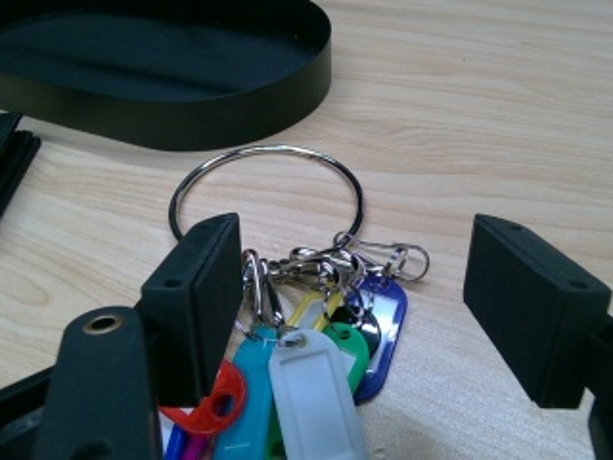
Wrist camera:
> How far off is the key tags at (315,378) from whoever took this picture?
around 12 cm
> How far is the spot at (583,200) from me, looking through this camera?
around 18 cm
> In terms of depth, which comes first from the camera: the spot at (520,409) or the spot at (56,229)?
the spot at (520,409)
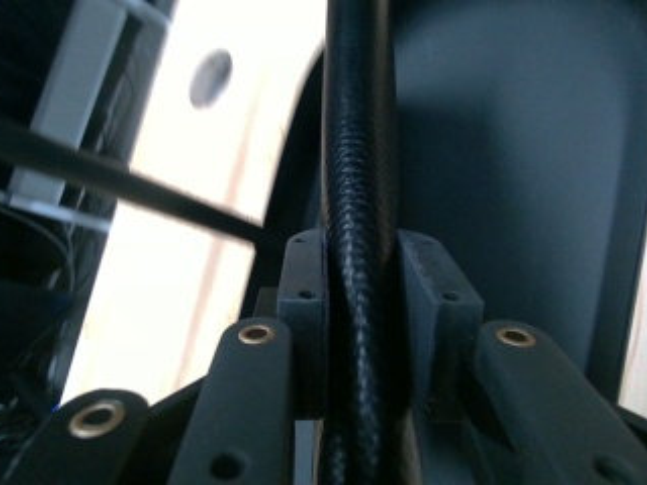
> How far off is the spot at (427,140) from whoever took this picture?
around 21 cm
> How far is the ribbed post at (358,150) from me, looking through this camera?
around 11 cm
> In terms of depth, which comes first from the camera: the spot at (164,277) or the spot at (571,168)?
the spot at (571,168)
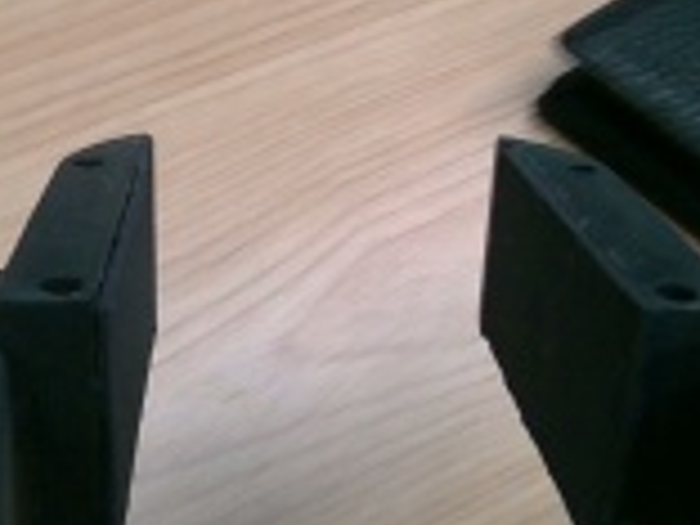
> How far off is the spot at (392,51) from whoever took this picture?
around 18 cm
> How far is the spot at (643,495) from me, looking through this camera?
around 8 cm
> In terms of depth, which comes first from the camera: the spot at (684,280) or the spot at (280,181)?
the spot at (684,280)
